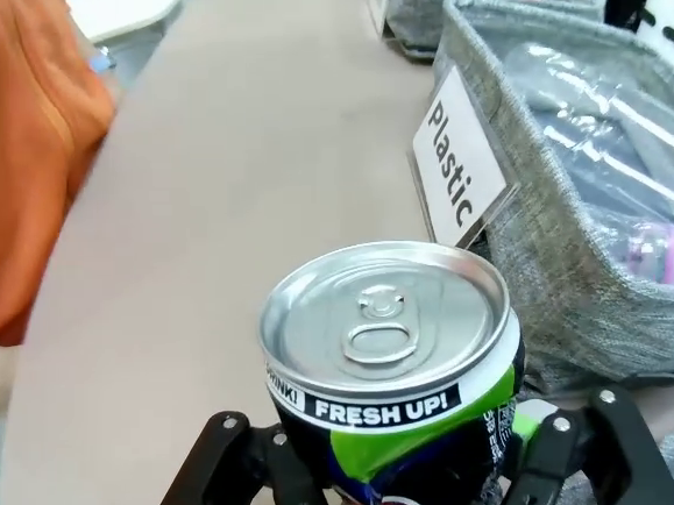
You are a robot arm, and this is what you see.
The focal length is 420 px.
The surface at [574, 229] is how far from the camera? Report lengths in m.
About 0.140 metres from the camera.
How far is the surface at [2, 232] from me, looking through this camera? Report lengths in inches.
Its depth is about 10.2 inches.
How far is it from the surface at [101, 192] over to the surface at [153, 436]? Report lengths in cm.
I'd say 22.1 centimetres.
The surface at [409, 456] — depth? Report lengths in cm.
Maybe 8.2 centimetres.
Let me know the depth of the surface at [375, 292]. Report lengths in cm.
Around 10.5 centimetres.
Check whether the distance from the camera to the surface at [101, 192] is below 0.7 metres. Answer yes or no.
yes
